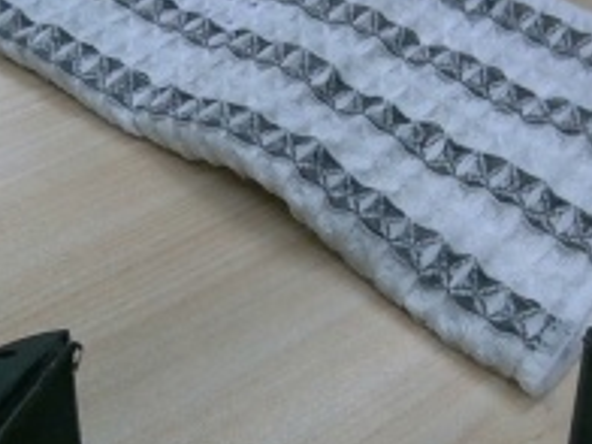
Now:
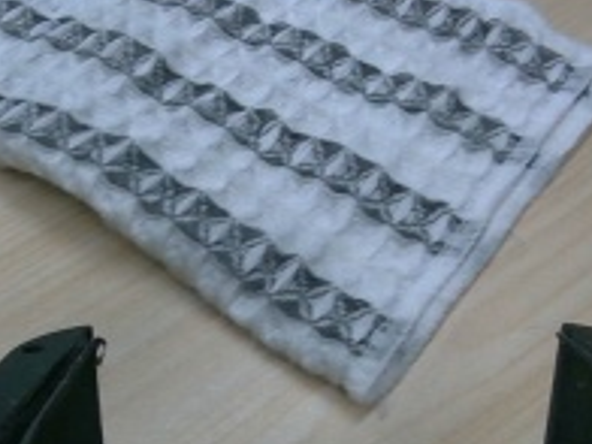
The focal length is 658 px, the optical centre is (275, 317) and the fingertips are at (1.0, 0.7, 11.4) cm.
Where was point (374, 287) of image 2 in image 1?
[540, 290]
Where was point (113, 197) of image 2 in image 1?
[303, 191]
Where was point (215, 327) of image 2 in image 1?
[389, 316]
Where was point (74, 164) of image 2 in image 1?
[269, 158]
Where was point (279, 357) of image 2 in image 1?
[451, 348]
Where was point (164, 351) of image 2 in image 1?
[342, 334]
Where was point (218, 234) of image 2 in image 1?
[397, 231]
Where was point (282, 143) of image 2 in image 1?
[445, 154]
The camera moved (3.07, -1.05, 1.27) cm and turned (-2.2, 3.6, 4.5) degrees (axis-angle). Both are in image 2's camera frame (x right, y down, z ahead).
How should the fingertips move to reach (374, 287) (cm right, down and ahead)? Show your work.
In image 1: (540, 290)
Lens distortion: small
Corrected for the turn = (540, 290) rotated by (2.2, -3.6, -4.5) degrees = (490, 247)
Shift in x = 490 − 374 = 116 px
Pixels from centre = 490 − 275 = 215 px
Depth = (focal length × move right − pixels from centre × move ahead) ÷ shift = (658 × 3.07 − 215 × 1.27) ÷ 116 = (2020.06 − 273.05) ÷ 116 = 1747.01 ÷ 116 = 15.1 cm
Right of the camera = (x − centre x) × depth ÷ focal length = (374 − 275) × 15.1 ÷ 658 = 2.3 cm
Down from the camera = (y − centre y) × depth ÷ focal length = (287 − 317) × 15.1 ÷ 658 = -0.7 cm
From the fingertips = (right, down, depth) − fingertips = (2.3, -0.7, 15.1) − (1.0, 0.7, 11.4) = (1.3, -1.4, 3.7) cm
Between the fingers? no
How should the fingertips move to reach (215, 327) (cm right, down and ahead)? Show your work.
In image 1: (389, 316)
Lens distortion: small
Corrected for the turn = (389, 316) rotated by (2.2, -3.6, -4.5) degrees = (346, 284)
Shift in x = 346 − 215 = 131 px
Pixels from centre = 346 − 275 = 71 px
Depth = (focal length × move right − pixels from centre × move ahead) ÷ shift = (658 × 3.07 − 71 × 1.27) ÷ 131 = (2020.06 − 90.17) ÷ 131 = 1929.89 ÷ 131 = 14.7 cm
Right of the camera = (x − centre x) × depth ÷ focal length = (215 − 275) × 14.7 ÷ 658 = -1.3 cm
Down from the camera = (y − centre y) × depth ÷ focal length = (327 − 317) × 14.7 ÷ 658 = 0.2 cm
From the fingertips = (right, down, depth) − fingertips = (-1.3, 0.2, 14.7) − (1.0, 0.7, 11.4) = (-2.3, -0.5, 3.3) cm
Between the fingers? no
